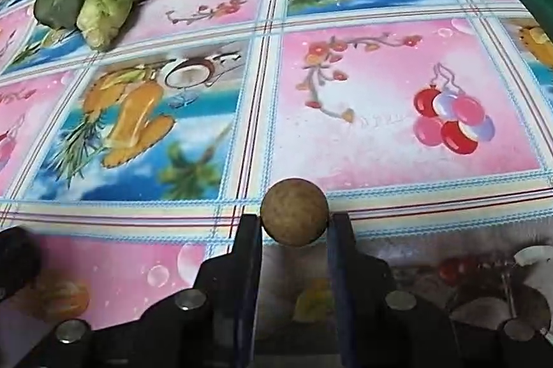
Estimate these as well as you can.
In reality, the brown ball-shaped fruit seen at <293, 212> is 0.020m wide.
The z-distance from the camera to the brown ball-shaped fruit seen at <293, 212> is 0.109m.
